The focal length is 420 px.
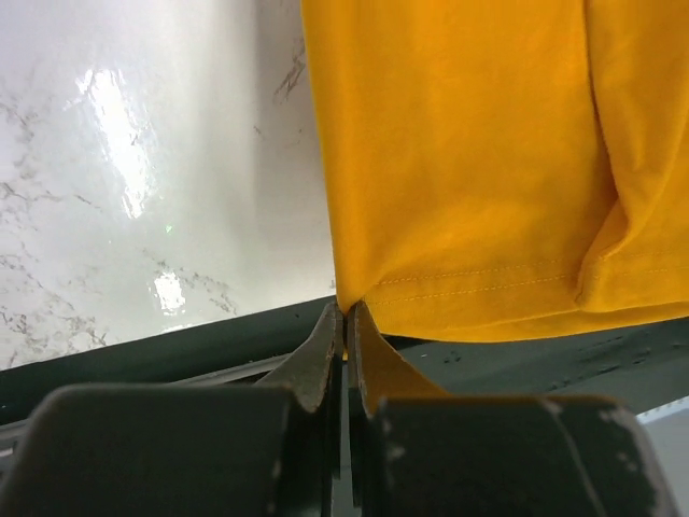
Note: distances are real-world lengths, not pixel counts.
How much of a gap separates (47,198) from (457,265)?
15.5 cm

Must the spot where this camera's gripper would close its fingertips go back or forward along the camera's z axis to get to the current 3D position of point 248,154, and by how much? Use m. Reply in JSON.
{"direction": "forward", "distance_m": 0.021}

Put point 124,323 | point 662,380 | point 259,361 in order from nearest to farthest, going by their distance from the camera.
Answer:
point 124,323
point 259,361
point 662,380

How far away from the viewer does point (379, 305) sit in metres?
0.152

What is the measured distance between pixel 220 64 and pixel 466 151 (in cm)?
10.0

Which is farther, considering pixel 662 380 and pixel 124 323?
pixel 662 380

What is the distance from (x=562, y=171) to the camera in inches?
7.11

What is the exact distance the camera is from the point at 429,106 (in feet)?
0.537

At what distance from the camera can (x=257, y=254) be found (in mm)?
187

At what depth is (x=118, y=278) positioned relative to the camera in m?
0.173

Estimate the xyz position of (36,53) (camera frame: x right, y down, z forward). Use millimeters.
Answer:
(-105, -69, 139)

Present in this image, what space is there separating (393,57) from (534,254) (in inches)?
3.77

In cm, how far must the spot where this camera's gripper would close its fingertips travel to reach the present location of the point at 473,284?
5.1

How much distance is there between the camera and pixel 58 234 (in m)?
0.161

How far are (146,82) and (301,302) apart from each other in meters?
0.111

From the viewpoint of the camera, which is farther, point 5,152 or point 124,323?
point 124,323

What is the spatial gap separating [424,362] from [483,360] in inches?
1.55

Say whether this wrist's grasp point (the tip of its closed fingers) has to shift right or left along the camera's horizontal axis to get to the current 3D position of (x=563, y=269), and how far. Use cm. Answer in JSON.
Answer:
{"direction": "right", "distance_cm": 9.2}

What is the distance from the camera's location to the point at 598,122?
18.5 cm

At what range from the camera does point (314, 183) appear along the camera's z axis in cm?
18.3

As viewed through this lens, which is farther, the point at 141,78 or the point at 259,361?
the point at 259,361

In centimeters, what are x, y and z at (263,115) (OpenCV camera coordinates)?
(-3.5, -5.7, 16.7)

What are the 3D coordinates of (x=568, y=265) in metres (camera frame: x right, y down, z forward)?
(0.093, 0.002, 0.178)

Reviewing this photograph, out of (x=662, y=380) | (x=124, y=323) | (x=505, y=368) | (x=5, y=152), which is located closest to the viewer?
(x=5, y=152)

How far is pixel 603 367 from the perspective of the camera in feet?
0.925

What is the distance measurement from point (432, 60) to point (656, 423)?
0.336 metres

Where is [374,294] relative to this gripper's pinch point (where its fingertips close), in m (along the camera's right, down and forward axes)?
(0.010, -0.006, 0.002)
